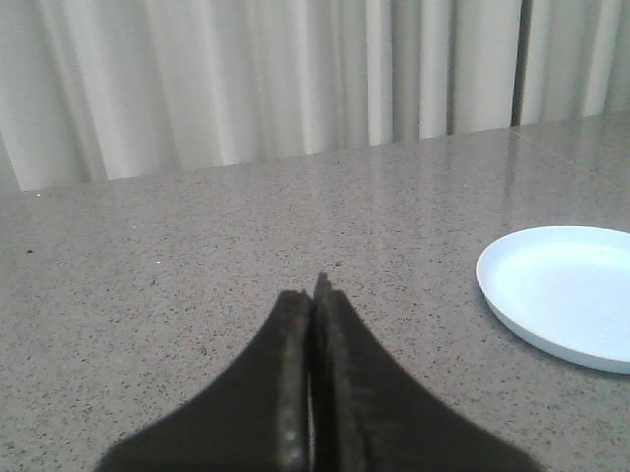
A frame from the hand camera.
Q: Can you tell how far the spot at pixel (324, 343) is from the camera? (in cm) Digits only.
A: 9.9
Q: Estimate how far the spot at pixel (273, 25) lies from the spot at pixel (420, 452) in the physical scene. (in cm) Digits only.
A: 72.2
Q: Guess how far the spot at pixel (229, 334) is from the lens. (in cm) Digits only.
A: 40.7
Q: farther from camera: the spot at pixel (420, 452) than the spot at pixel (294, 146)?
A: no
Q: I need to know which of the spot at pixel (185, 280) and the spot at pixel (273, 25) is farther from the camera.
A: spot at pixel (273, 25)
Q: Any idea how far the spot at pixel (574, 303) is from the spot at pixel (294, 146)? (in cm) Digits only.
A: 49.8
Q: Range to the spot at pixel (574, 303)? (in cm) Digits only.
A: 39.9
